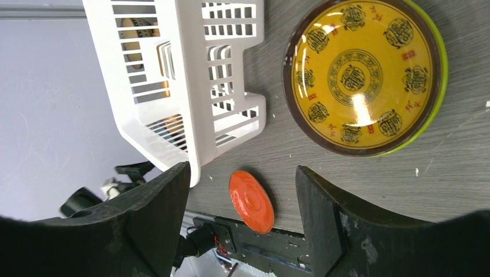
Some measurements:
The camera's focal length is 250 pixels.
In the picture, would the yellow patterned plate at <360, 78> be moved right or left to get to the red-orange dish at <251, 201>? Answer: left
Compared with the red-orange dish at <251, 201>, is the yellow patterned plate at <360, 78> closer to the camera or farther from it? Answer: closer
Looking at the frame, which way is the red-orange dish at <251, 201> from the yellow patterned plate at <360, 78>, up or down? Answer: down
